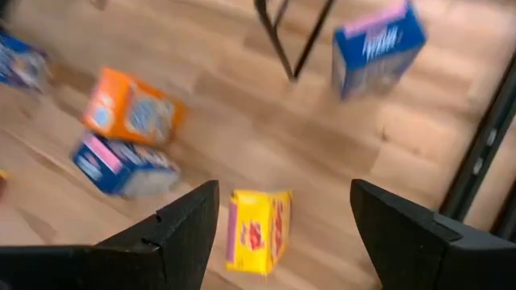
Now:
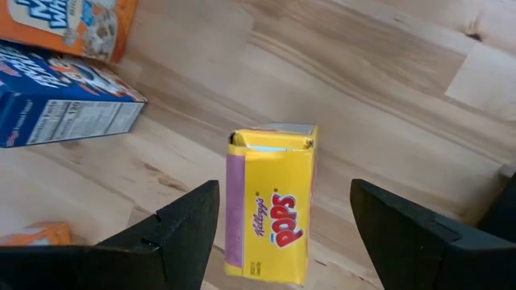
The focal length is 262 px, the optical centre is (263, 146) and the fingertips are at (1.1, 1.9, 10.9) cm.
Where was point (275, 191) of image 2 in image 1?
[251, 221]
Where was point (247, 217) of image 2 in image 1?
[237, 234]
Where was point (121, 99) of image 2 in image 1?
[170, 170]
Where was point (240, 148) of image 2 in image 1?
[236, 200]
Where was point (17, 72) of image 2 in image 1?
[125, 156]
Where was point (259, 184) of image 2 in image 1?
[243, 217]
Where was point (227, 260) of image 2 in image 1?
[226, 258]
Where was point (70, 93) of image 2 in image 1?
[145, 167]
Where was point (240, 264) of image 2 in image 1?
[232, 261]
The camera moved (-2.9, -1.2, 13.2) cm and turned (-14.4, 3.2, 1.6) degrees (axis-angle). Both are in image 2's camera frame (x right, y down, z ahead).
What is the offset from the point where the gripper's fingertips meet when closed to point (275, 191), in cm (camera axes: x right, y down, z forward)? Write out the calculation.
Same point in image 1: (251, 221)
Lens distortion: small
Corrected for the turn = (251, 221) rotated by (14.4, -3.2, -1.6) degrees = (238, 154)
Parallax in x = 238 - 275 = -37 px
Pixels from centre = 238 - 263 = -25 px
Depth = (focal length * move right - pixels from centre * move ahead) / parallax = (262 * (-2.9) - (-25) * 13.2) / (-37) = (-759.8 - (-330)) / (-37) = -429.8 / (-37) = 11.6 cm
Right of the camera = (x - centre x) * depth / focal length = (275 - 263) * 11.6 / 262 = 0.5 cm
Down from the camera = (y - centre y) * depth / focal length = (191 - 146) * 11.6 / 262 = 2.0 cm
Offset = (right, down, depth) - fingertips = (0.5, 2.0, 11.6) - (1.1, 1.9, 10.9) = (-0.6, 0.1, 0.7) cm
Between the fingers? maybe
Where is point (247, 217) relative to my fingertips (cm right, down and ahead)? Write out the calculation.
Same point in image 1: (237, 234)
Lens distortion: small
Corrected for the turn = (237, 234) rotated by (14.4, -3.2, -1.6) degrees = (225, 166)
Parallax in y = 166 - 217 = -51 px
Pixels from centre = 166 - 146 = 20 px
Depth = (focal length * move down - pixels from centre * move ahead) / parallax = (262 * (-1.2) - 20 * 13.2) / (-51) = (-314.4 - 264) / (-51) = -578.4 / (-51) = 11.3 cm
Right of the camera = (x - centre x) * depth / focal length = (247 - 263) * 11.3 / 262 = -0.7 cm
Down from the camera = (y - centre y) * depth / focal length = (217 - 146) * 11.3 / 262 = 3.1 cm
Offset = (right, down, depth) - fingertips = (-0.7, 3.1, 11.3) - (1.1, 1.9, 10.9) = (-1.8, 1.2, 0.4) cm
Between the fingers? maybe
